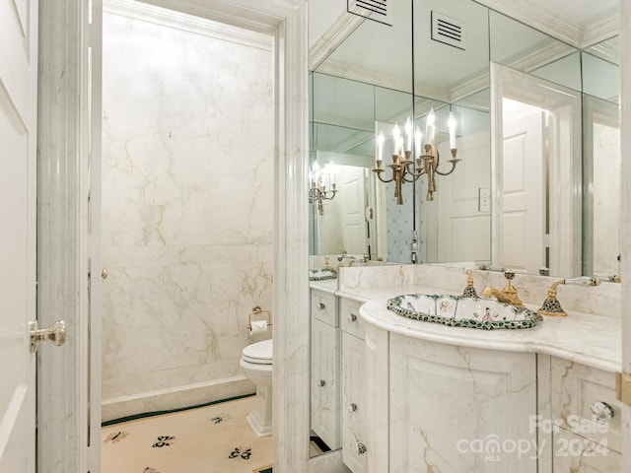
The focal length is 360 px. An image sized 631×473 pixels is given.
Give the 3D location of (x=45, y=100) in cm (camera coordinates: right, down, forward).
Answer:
(-88, -45, 119)

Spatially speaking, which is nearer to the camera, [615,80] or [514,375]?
[514,375]

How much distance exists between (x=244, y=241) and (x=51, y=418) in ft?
5.67

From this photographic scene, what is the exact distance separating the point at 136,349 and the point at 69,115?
1.75 meters

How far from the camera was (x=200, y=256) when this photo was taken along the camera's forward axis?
2666 millimetres

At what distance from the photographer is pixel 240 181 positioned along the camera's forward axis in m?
2.79

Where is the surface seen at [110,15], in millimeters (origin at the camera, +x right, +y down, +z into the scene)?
(-1330, -1439, 2371)

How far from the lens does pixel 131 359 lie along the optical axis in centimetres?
245

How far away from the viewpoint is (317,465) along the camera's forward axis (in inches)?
69.1

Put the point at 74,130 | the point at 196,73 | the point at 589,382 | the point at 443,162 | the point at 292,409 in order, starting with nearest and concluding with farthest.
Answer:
the point at 589,382
the point at 74,130
the point at 292,409
the point at 443,162
the point at 196,73

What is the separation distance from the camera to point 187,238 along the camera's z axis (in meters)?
2.62

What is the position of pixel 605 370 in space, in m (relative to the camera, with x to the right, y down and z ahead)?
(0.70, 0.32, 0.88)

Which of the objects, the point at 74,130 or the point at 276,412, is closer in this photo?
the point at 74,130

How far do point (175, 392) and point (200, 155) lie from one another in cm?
169

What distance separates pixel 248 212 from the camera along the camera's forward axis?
283 centimetres

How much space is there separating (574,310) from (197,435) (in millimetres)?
2112

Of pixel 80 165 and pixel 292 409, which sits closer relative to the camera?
pixel 80 165

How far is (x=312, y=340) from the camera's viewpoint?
5.91ft

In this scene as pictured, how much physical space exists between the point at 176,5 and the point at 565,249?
1923mm

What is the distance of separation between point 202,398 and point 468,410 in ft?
6.88

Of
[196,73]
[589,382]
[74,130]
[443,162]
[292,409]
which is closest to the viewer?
[589,382]

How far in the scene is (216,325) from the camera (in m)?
2.72

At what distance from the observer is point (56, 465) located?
1227 millimetres
